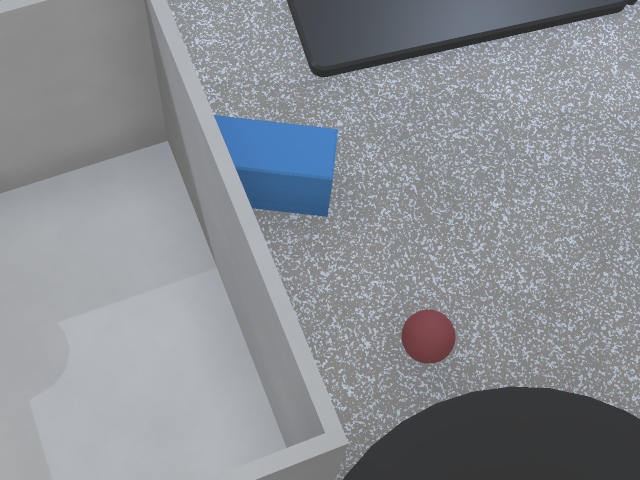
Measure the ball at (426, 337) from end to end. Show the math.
Real size: about 3.1 cm
Opposite edges: (401, 337), (455, 337)
Size in the image = 455 - 401 = 54 px
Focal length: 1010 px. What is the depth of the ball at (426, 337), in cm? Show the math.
Distance from the camera = focal length * real size / size in the image = 1010 * 3.1 / 54 = 58.0 cm
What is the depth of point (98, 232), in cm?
62.5
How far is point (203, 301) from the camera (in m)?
0.61
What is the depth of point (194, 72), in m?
0.48
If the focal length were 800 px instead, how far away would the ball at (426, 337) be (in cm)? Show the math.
Distance from the camera = focal length * real size / size in the image = 800 * 3.1 / 54 = 45.9 cm
